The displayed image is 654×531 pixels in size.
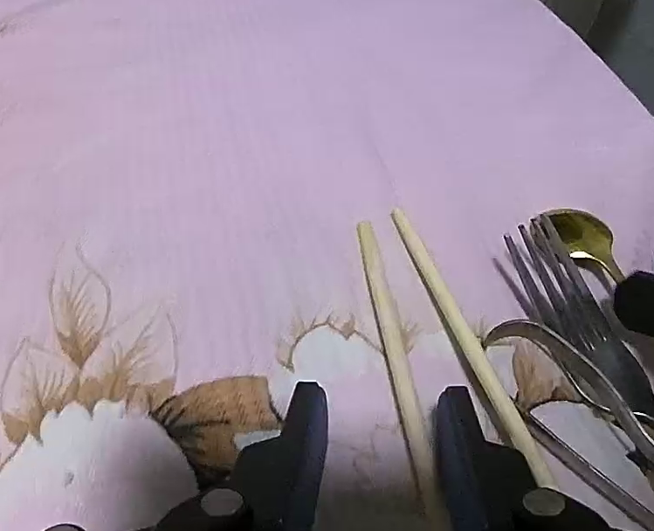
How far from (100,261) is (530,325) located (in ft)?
0.395

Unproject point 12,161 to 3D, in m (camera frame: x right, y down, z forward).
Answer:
(-0.105, -0.034, 0.155)

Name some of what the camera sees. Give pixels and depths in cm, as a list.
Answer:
- steel peeler [580,377]: 13.6 cm
- pink cloth [180,110]: 17.8 cm
- gold spoon [581,232]: 16.8 cm
- steel fork [564,285]: 15.4 cm

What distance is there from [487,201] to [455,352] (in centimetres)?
6.0

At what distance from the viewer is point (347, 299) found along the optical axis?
0.143 m

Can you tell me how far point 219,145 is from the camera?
171 mm

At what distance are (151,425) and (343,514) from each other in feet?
0.153

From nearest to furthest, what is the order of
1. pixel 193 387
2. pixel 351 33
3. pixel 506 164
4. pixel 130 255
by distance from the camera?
1. pixel 193 387
2. pixel 130 255
3. pixel 506 164
4. pixel 351 33

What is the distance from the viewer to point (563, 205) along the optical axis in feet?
0.582

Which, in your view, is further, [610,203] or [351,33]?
[351,33]

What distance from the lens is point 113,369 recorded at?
0.121 m

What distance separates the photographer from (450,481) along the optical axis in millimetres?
96

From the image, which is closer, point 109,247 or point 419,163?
point 109,247

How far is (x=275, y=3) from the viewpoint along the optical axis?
23.0 centimetres

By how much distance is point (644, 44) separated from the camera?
0.651m

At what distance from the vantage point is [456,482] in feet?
0.303

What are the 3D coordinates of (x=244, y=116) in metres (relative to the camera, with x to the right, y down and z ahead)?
(-0.029, -0.051, 0.180)

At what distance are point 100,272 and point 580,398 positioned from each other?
0.135m
